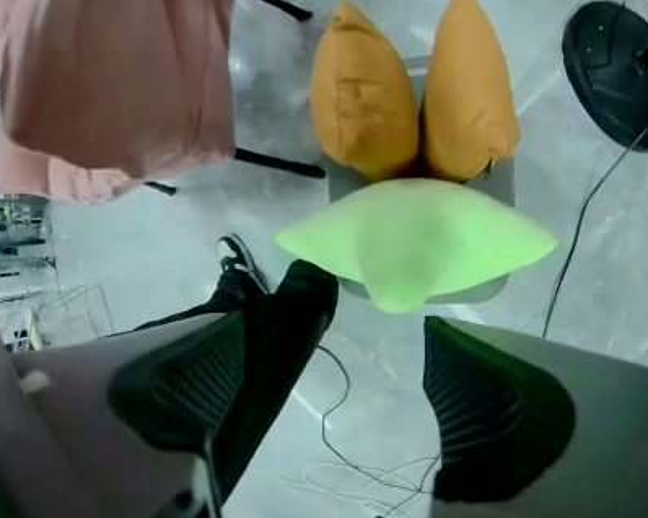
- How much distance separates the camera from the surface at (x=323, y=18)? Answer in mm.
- 480 millimetres
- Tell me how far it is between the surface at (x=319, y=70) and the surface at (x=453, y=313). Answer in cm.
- 60.3 centimetres
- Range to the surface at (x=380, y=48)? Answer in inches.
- 7.5 inches
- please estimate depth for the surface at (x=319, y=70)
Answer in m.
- 0.200 metres
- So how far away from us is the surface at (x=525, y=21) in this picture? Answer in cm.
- 31.2 centimetres
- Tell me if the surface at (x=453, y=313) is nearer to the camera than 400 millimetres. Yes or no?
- No
